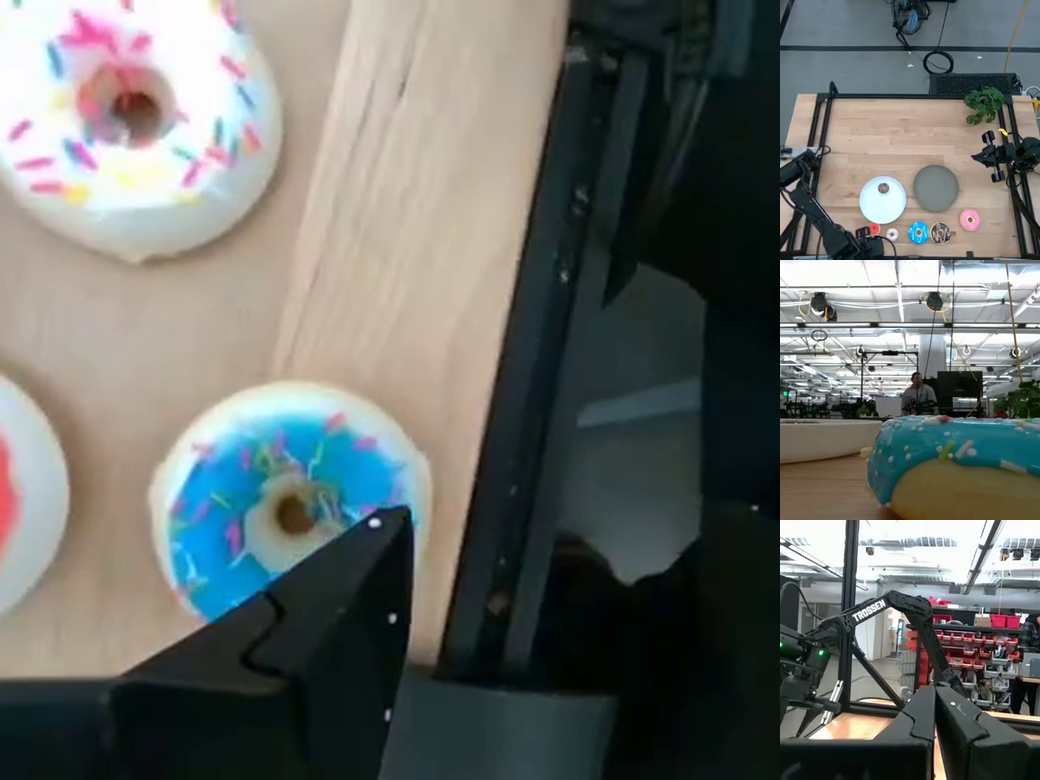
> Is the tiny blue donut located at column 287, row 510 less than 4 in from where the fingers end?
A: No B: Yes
B
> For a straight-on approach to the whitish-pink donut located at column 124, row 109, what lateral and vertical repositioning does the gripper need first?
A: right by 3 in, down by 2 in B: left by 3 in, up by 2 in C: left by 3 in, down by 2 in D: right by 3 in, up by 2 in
B
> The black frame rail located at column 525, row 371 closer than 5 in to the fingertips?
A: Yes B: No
A
